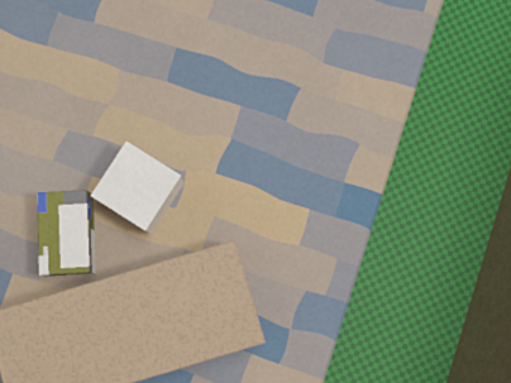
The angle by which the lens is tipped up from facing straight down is 7 degrees.
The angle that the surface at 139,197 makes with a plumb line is 90 degrees.
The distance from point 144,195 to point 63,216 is 0.064 metres.
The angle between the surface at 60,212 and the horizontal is 0 degrees.
